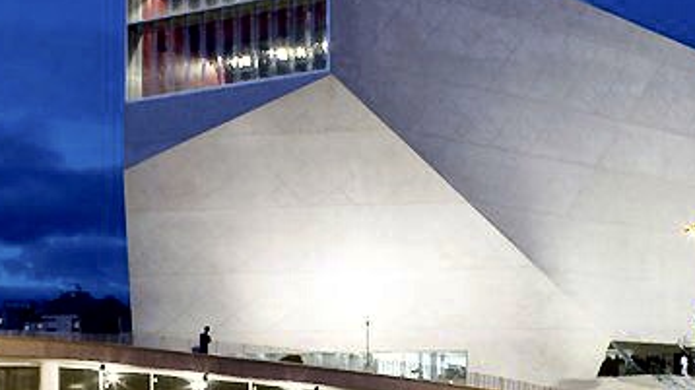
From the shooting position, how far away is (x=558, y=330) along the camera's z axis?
5383 cm

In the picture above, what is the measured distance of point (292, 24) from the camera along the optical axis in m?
49.7

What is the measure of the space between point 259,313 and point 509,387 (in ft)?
33.7

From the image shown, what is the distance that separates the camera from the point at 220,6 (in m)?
51.5

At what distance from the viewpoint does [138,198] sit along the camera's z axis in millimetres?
52683

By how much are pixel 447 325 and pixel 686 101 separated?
16776 mm

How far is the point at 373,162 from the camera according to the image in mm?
49804

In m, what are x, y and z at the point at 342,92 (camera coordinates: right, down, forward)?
(-0.16, -3.35, 48.72)

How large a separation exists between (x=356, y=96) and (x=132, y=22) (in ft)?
32.8

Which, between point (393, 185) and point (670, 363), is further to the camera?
point (670, 363)

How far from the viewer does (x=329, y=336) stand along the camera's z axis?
5174cm

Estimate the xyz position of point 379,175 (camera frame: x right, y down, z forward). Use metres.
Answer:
(1.07, -0.65, 50.08)

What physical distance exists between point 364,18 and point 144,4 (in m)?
8.98

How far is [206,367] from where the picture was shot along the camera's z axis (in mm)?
40838

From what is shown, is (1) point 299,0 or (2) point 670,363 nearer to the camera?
(1) point 299,0

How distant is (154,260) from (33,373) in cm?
1367

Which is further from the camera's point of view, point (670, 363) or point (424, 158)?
point (670, 363)

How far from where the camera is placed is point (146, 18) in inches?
2112

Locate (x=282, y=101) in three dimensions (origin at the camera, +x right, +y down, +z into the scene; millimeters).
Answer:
(-2145, -3075, 49397)

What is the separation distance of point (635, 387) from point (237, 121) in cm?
1819

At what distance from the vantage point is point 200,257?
5222 centimetres
